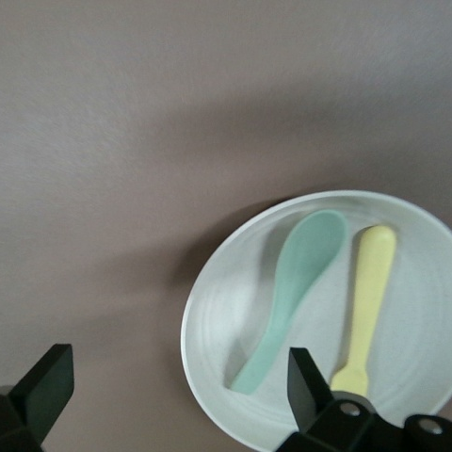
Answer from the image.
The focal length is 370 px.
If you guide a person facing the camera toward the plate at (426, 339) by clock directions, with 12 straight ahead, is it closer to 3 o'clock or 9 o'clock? 9 o'clock
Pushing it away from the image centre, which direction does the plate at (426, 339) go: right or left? Right
